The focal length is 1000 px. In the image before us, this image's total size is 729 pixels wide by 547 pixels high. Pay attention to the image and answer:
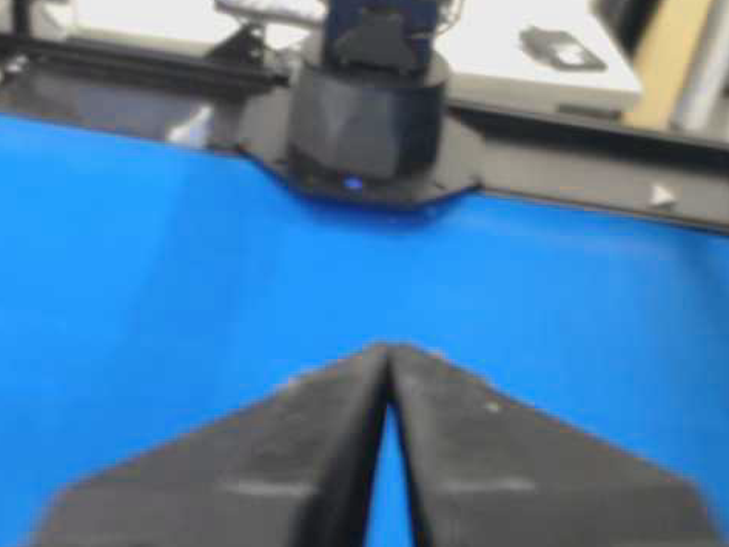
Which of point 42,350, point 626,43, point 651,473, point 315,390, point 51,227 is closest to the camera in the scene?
point 651,473

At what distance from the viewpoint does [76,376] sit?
569 millimetres

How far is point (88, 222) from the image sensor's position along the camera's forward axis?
69.3 cm

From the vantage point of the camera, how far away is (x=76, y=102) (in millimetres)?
832

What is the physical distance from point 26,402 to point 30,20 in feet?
1.622

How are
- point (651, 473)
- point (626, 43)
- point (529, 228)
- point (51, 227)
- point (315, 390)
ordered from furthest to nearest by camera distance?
point (626, 43) → point (529, 228) → point (51, 227) → point (315, 390) → point (651, 473)

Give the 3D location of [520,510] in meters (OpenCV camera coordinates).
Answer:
(0.013, 0.020, 0.083)

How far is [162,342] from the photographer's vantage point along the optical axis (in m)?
0.608

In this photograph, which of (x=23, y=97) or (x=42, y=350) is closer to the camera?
(x=42, y=350)

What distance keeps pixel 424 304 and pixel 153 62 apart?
1.209 ft

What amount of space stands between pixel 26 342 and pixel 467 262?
312 mm

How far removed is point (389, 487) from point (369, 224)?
0.257m

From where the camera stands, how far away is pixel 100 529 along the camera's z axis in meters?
0.081

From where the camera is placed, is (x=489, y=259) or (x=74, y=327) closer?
(x=74, y=327)

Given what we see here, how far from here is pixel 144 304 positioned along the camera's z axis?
63.4cm

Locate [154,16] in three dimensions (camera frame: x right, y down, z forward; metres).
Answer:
(-0.219, -0.269, 1.071)

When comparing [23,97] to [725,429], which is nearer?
[725,429]

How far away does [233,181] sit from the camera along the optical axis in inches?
30.34

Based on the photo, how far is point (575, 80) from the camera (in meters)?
1.147

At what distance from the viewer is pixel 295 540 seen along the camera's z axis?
0.084 m

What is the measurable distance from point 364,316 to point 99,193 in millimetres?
214

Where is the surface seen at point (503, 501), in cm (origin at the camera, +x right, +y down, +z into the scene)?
(1.2, 2.0, 8.5)

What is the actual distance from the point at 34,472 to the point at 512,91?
2.523 feet
